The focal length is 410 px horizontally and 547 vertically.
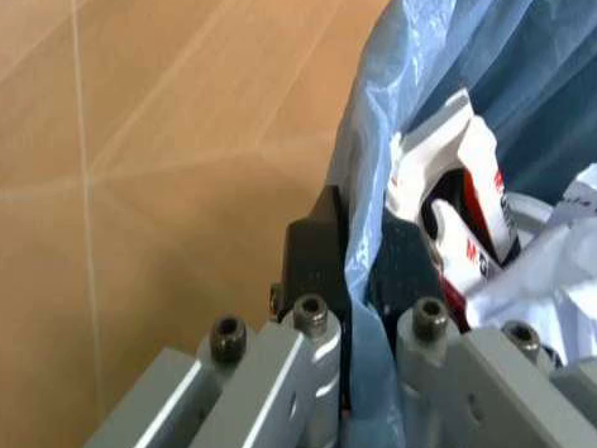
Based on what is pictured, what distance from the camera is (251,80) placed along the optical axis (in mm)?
560

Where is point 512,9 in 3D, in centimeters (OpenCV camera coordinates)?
(9.0, -6.7, 16.6)

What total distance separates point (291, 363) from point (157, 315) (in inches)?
15.20

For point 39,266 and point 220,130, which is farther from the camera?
point 220,130

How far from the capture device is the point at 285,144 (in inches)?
21.17

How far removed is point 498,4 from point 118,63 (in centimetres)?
48.1

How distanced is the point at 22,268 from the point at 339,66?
1.435 ft

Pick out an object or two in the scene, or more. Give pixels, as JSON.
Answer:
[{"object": "red-and-white wrapper", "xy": [458, 190]}]

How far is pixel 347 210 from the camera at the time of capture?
12.5cm

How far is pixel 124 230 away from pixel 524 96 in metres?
0.40

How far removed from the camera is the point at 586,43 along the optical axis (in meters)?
0.18

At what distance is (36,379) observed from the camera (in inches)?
15.44

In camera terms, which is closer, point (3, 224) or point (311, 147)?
point (3, 224)

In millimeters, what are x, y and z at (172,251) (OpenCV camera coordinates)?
(-140, 22, 461)

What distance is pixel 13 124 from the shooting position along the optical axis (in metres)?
0.47

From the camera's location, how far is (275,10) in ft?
2.00

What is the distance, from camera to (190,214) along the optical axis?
1.571 ft

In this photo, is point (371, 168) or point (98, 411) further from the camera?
point (98, 411)
